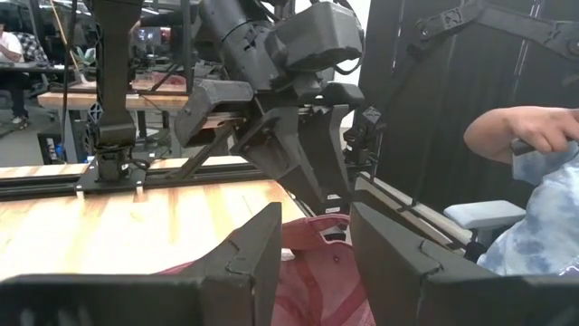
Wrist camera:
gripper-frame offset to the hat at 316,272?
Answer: 0.015 m right, 0.150 m down, 0.149 m forward
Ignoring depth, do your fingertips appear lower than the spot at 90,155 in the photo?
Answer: Yes
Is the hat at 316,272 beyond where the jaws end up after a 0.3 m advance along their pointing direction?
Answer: No
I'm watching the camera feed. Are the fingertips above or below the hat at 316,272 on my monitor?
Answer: Above
